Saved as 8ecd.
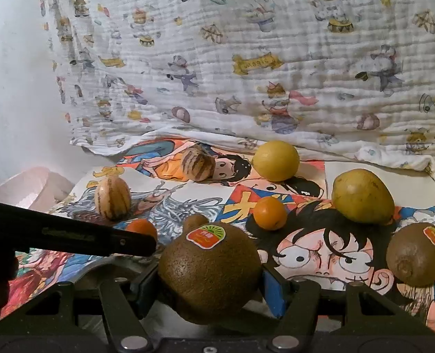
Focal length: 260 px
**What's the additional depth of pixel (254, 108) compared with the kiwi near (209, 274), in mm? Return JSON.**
{"answer_mm": 269}

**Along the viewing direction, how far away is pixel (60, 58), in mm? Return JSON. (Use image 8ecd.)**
{"answer_mm": 545}

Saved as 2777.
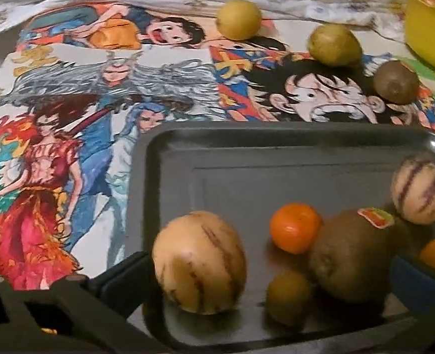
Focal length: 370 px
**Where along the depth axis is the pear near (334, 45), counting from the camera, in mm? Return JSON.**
{"answer_mm": 409}

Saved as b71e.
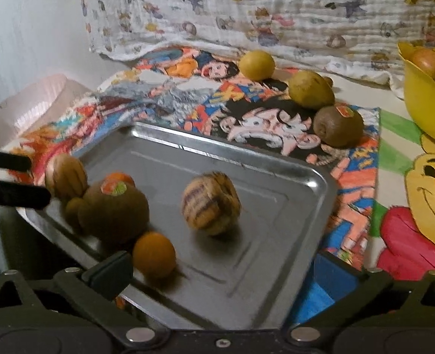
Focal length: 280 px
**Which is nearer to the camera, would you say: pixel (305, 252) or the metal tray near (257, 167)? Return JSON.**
{"answer": "pixel (305, 252)"}

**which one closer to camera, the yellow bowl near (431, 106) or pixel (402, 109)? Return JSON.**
{"answer": "yellow bowl near (431, 106)"}

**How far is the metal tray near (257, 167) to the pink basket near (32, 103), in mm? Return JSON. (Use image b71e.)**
{"answer_mm": 1253}

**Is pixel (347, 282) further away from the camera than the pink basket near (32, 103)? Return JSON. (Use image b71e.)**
{"answer": false}

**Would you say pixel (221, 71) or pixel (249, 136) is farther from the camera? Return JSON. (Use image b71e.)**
{"answer": "pixel (221, 71)"}

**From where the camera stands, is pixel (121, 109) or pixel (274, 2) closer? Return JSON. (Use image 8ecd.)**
{"answer": "pixel (274, 2)"}

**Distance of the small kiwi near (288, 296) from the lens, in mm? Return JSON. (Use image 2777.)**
{"answer_mm": 190}

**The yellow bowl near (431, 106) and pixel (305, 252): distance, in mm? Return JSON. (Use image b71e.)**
{"answer_mm": 258}

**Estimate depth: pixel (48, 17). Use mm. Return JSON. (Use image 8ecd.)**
{"answer_mm": 508}

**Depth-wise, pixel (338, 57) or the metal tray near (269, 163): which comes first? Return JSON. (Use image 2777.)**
{"answer": "metal tray near (269, 163)"}

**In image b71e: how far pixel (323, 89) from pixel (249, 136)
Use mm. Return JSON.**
{"answer_mm": 126}

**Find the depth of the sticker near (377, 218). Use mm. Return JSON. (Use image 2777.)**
{"answer_mm": 194}

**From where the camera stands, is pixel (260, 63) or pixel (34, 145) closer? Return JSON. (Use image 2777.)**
{"answer": "pixel (34, 145)"}

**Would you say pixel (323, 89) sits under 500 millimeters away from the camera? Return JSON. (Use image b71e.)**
{"answer": true}

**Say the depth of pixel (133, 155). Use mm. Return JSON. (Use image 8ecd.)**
{"answer_mm": 465}

